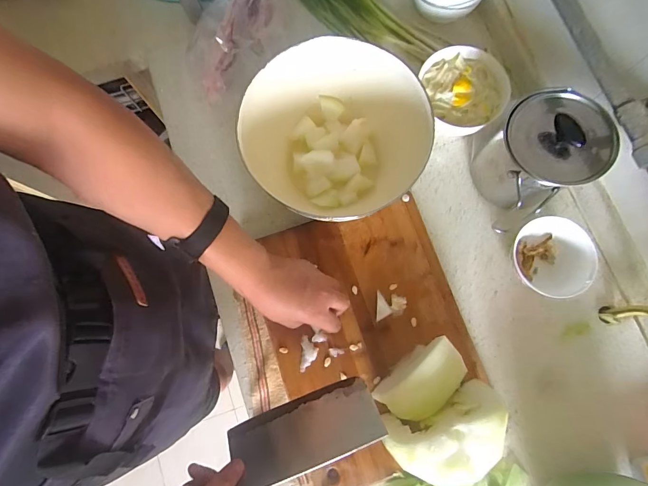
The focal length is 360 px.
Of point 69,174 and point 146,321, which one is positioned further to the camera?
point 146,321

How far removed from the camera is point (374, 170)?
583 mm

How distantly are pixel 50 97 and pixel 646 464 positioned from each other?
2.482 feet

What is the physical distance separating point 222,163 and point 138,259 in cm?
25.3

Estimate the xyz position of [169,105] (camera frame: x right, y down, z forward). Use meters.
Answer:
(-0.268, -0.239, 0.635)

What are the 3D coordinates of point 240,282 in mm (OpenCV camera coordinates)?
(-96, 45, 416)

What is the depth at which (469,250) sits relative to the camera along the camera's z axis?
57.2cm

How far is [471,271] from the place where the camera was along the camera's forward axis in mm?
566

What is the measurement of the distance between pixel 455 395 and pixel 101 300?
0.439m

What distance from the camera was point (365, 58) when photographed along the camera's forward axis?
0.520m

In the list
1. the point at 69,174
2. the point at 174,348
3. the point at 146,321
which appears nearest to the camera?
the point at 69,174

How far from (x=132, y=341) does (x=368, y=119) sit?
45.6cm

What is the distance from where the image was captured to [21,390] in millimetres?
230

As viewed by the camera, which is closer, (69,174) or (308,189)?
(69,174)

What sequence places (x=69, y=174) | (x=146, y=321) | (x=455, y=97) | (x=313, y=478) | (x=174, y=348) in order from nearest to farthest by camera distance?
(x=69, y=174) < (x=146, y=321) < (x=174, y=348) < (x=313, y=478) < (x=455, y=97)

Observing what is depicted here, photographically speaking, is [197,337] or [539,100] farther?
[197,337]

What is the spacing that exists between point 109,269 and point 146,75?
560mm

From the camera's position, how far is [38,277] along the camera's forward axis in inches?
8.84

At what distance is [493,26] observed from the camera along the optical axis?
66.0cm

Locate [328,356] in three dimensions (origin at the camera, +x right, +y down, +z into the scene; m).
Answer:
(0.007, 0.163, 0.524)

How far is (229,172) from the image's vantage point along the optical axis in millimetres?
611

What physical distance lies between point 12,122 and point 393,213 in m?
0.452

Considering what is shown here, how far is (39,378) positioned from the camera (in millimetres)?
233
